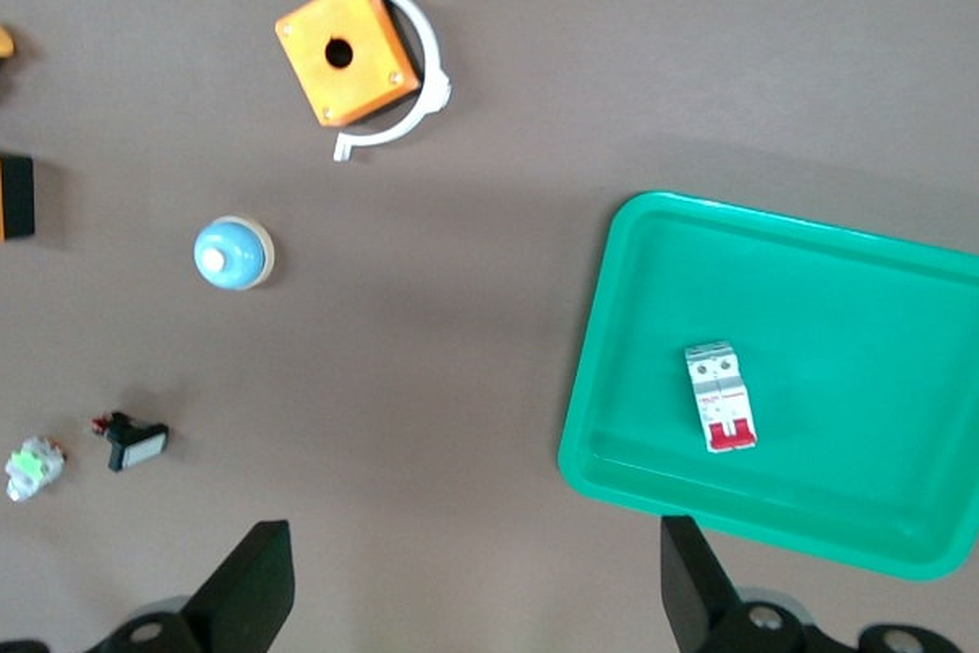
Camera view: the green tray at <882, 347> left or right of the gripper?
Right
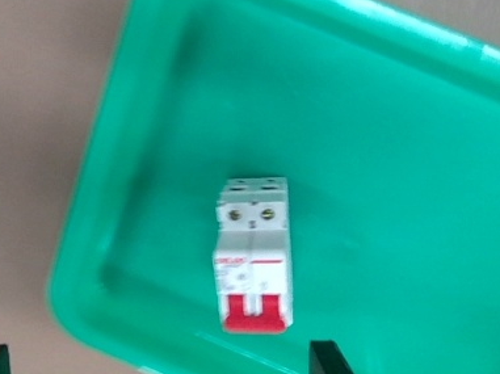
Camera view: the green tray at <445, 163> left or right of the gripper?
Right
